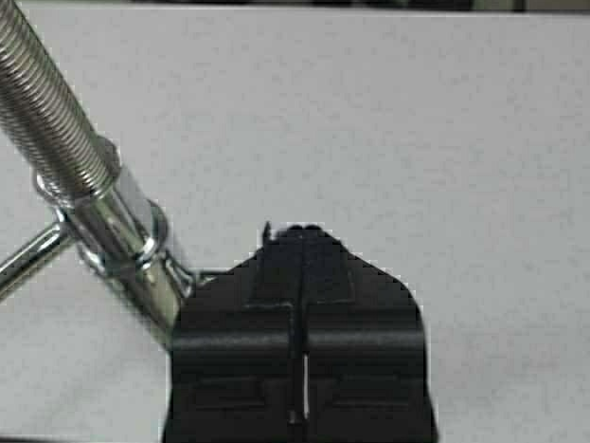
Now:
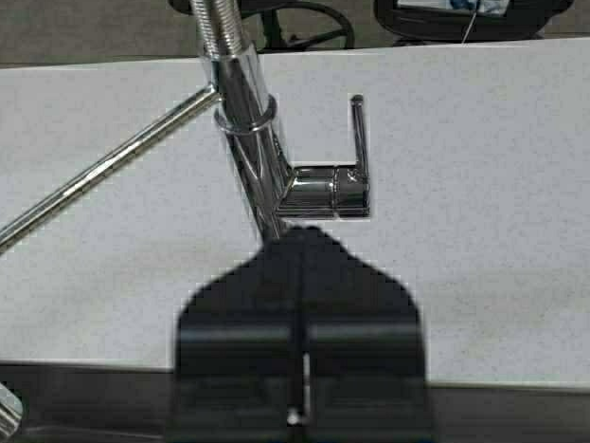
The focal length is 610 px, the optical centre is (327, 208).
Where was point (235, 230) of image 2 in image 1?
hidden
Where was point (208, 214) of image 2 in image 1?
hidden
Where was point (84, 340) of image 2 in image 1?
out of view
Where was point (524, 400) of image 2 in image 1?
out of view
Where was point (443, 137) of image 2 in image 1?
[405, 144]
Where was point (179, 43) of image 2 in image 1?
out of view
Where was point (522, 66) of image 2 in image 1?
[501, 57]
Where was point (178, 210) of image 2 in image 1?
hidden
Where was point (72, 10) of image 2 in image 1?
out of view
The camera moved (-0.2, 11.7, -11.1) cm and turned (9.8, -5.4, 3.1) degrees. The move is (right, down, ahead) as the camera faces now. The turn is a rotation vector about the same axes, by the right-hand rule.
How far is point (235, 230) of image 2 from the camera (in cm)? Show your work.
Same point in image 1: hidden, so can't triangulate
Depth by eye ≈ 65.6 cm
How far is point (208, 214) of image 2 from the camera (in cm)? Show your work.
Same point in image 1: hidden, so can't triangulate
Depth by eye ≈ 67.6 cm
